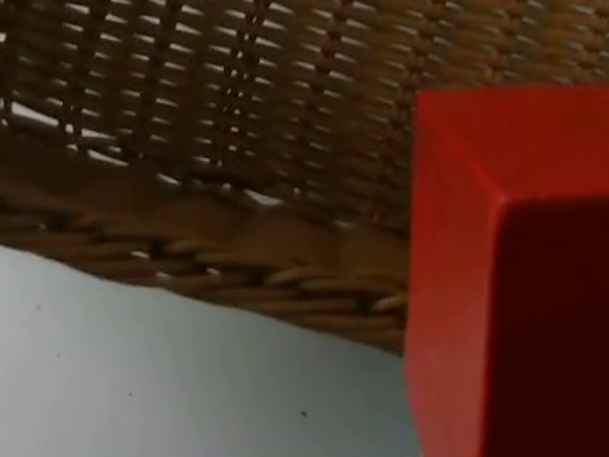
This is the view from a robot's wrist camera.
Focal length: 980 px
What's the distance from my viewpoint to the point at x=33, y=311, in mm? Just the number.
376
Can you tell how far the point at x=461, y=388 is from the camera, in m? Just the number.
0.118
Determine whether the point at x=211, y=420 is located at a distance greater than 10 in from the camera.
Yes.
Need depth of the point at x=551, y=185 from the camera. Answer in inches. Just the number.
4.1
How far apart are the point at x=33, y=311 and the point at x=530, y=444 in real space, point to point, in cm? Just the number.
29.7
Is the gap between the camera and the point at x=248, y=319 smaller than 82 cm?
Yes.
